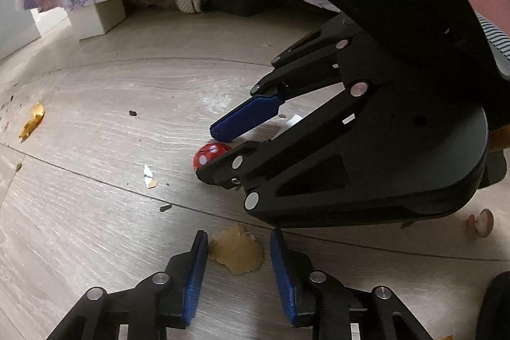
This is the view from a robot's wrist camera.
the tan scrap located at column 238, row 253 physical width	3 centimeters
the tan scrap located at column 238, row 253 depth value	13 centimeters
